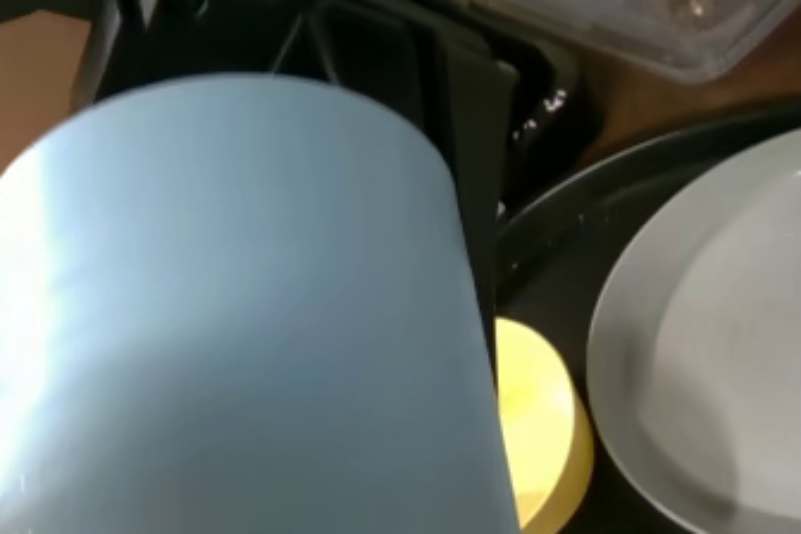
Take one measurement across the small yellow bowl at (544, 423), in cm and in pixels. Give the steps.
Actual span ≈ 9.2 cm
Edges: (528, 327), (564, 526)
Span in the image = √((564 - 528)² + (526 - 327)²) = 202 px
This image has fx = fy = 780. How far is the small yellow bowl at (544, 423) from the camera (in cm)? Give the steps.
Distance from the camera = focal length · actual span / span in the image = 780 · 9.2 / 202 = 35.5 cm
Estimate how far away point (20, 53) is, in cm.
77.8
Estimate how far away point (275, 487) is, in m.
0.07
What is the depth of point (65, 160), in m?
0.09
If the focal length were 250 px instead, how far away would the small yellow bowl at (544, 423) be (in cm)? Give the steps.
Distance from the camera = focal length · actual span / span in the image = 250 · 9.2 / 202 = 11.4 cm
